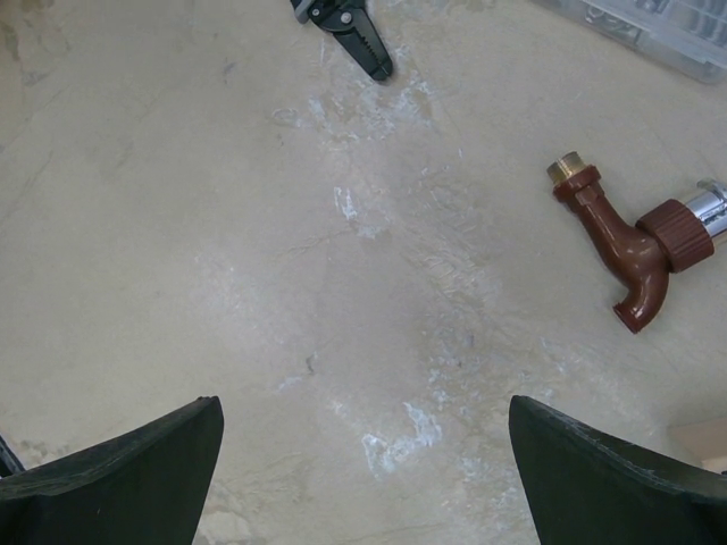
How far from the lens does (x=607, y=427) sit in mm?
296

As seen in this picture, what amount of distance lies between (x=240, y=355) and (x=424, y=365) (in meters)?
0.137

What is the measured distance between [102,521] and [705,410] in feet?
1.042

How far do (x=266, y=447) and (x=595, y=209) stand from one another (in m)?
0.273

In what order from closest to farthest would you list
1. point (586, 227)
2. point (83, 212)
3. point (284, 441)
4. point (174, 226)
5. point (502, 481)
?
point (586, 227) < point (502, 481) < point (284, 441) < point (174, 226) < point (83, 212)

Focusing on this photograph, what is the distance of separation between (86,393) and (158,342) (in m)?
0.083

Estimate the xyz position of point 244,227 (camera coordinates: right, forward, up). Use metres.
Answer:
(-0.087, 0.365, 0.033)

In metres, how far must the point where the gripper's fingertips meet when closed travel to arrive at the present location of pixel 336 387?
0.203

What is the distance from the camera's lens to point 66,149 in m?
0.411

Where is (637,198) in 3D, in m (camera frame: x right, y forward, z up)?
(0.165, 0.293, 0.045)

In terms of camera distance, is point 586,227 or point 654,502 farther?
point 586,227

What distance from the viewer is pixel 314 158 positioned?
350 millimetres

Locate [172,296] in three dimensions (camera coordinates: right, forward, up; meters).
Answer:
(-0.148, 0.381, -0.019)

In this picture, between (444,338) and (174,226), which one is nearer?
(444,338)

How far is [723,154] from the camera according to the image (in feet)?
0.920

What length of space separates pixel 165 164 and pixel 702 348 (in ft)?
1.274

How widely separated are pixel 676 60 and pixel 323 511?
0.363 m

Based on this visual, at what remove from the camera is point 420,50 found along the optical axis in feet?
1.084

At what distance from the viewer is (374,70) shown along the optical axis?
1.096 ft

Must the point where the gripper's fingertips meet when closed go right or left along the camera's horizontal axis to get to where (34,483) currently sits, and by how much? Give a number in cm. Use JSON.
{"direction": "left", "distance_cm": 4.9}

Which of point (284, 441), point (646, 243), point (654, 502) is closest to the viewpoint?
point (654, 502)

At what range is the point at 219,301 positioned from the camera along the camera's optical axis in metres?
0.370

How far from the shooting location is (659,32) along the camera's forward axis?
0.272m

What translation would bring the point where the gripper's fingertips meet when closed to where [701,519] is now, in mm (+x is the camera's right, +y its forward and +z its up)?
(41, -88, 8)

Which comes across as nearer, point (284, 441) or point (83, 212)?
point (284, 441)

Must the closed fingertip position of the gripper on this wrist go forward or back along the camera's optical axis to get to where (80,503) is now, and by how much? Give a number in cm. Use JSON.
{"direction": "back", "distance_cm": 7.2}

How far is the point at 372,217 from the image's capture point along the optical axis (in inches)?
13.31
